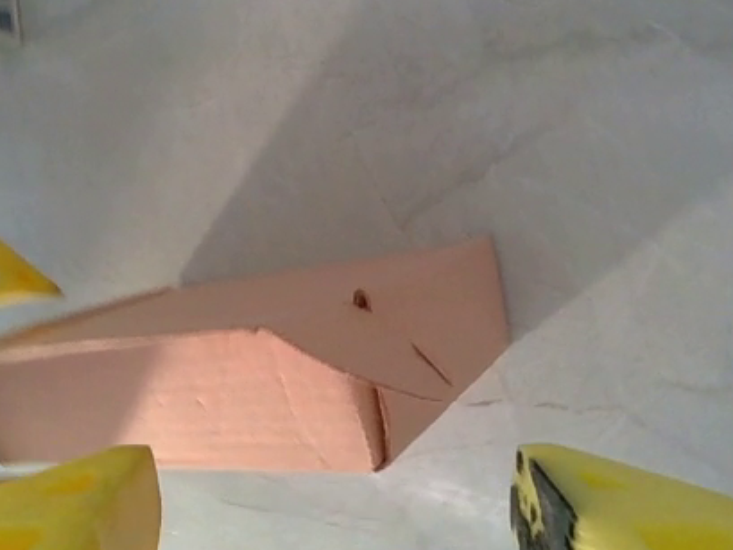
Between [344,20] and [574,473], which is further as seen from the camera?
[344,20]

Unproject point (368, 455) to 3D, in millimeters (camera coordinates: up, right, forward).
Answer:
(-41, 0, 167)

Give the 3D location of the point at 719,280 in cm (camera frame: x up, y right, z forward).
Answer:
(-0.1, 10.7, 22.2)

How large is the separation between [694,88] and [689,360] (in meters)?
0.09

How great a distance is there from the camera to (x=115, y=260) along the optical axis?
0.34 meters

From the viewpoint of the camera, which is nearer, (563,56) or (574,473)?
(574,473)

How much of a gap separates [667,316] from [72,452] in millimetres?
190

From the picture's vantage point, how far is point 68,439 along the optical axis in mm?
213

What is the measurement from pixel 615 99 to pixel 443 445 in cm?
13.7

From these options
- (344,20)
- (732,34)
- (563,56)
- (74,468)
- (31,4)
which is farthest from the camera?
(31,4)

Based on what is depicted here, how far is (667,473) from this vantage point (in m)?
0.24

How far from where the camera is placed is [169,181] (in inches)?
12.47

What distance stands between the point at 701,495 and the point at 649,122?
171 mm

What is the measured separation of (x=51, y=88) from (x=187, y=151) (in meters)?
0.10

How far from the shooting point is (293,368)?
166 millimetres

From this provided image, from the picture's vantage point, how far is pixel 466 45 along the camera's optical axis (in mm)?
247

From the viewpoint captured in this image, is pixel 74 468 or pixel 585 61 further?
pixel 585 61

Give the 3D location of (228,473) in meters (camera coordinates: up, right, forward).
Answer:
(-0.090, -0.063, 0.324)

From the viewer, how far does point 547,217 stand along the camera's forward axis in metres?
0.24

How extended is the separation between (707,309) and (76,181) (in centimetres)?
28.5

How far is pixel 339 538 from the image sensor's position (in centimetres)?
29.7

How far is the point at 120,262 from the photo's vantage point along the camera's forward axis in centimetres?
33.6

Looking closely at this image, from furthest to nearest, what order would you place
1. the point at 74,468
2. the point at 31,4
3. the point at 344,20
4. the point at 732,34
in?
1. the point at 31,4
2. the point at 344,20
3. the point at 732,34
4. the point at 74,468
